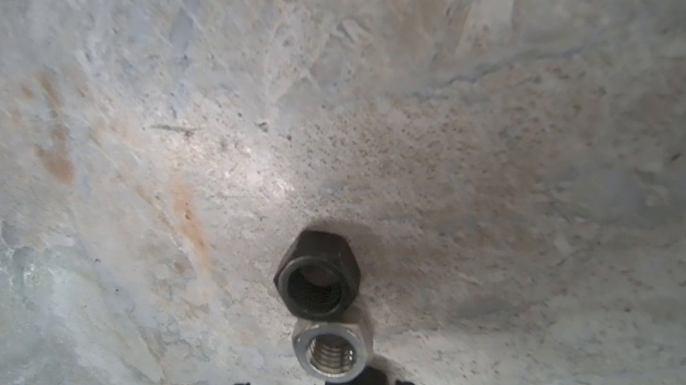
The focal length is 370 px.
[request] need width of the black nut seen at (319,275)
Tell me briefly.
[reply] Probably around 0.021 meters.
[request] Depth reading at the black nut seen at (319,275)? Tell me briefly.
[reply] Close to 0.103 meters.
